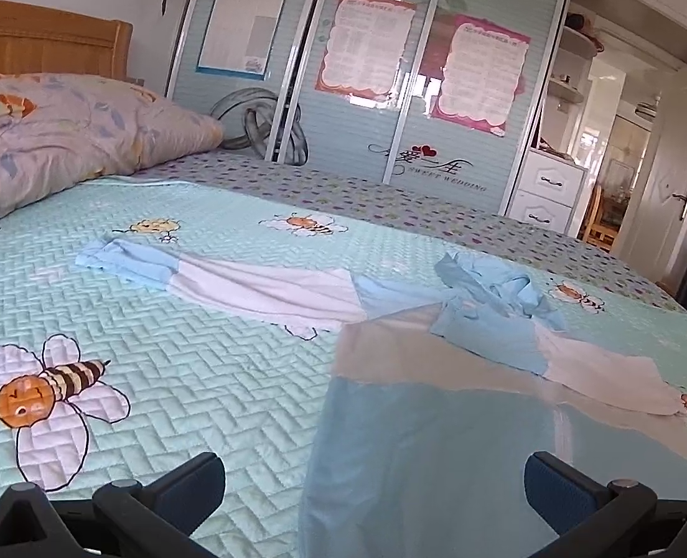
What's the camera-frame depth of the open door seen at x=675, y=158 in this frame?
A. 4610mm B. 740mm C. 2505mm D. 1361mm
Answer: C.
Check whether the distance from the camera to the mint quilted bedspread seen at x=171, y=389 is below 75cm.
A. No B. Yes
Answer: B.
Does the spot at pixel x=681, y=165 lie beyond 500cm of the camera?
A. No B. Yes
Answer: A.
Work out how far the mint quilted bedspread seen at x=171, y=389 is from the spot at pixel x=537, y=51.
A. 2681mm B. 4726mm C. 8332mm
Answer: A.
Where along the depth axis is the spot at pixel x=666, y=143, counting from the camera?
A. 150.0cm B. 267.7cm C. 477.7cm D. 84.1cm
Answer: B.
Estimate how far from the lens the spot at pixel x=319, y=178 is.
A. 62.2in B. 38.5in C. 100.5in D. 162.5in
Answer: A.
